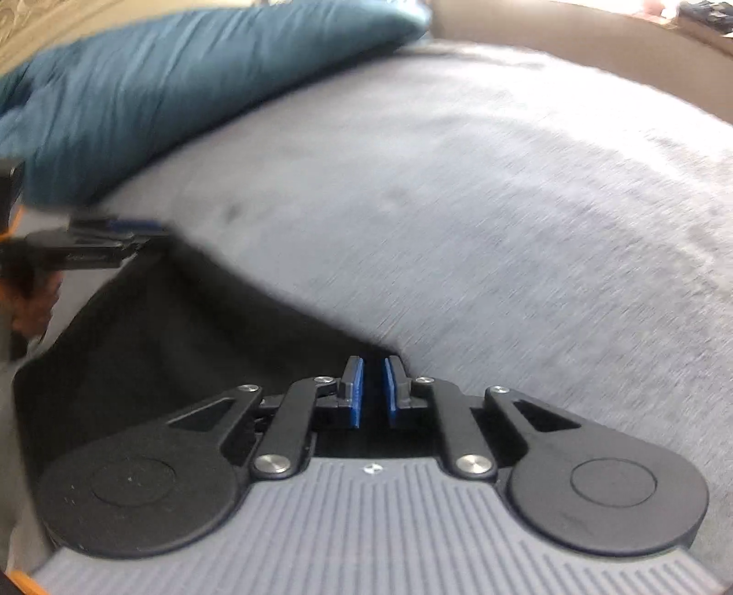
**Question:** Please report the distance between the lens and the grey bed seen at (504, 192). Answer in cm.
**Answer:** About 23.1 cm from the camera.

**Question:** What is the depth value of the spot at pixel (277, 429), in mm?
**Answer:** Roughly 71 mm from the viewpoint.

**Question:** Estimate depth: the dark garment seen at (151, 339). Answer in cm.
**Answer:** About 20.3 cm.

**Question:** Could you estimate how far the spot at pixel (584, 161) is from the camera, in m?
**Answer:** 0.249 m.

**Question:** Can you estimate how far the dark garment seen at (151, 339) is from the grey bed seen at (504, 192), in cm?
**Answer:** Around 27.6 cm.

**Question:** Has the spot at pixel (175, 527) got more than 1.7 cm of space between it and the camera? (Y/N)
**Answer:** Y

